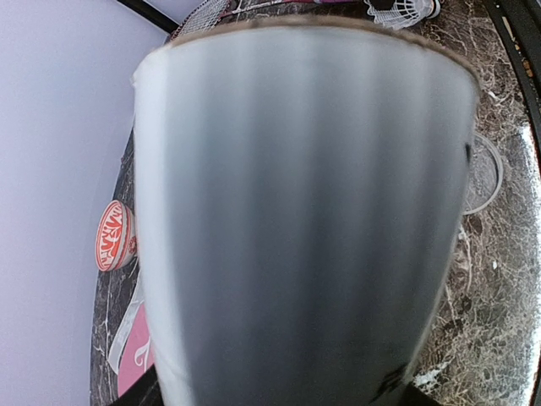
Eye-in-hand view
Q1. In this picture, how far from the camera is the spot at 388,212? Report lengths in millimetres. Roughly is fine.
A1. Looks like 52mm.

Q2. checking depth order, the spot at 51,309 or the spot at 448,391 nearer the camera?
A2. That's the spot at 448,391.

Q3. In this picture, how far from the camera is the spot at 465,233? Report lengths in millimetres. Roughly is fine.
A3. Around 167mm.

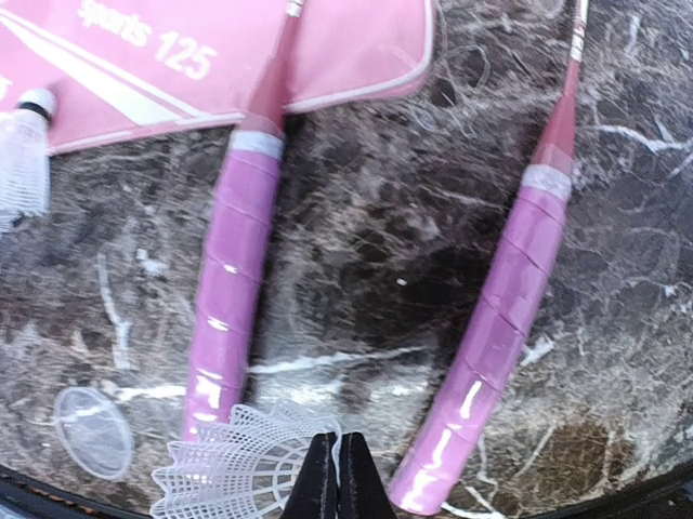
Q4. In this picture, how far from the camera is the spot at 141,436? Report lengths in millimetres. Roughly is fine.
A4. Looks like 187mm.

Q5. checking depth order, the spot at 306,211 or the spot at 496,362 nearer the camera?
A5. That's the spot at 496,362.

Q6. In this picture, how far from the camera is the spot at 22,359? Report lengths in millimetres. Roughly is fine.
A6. Around 197mm.

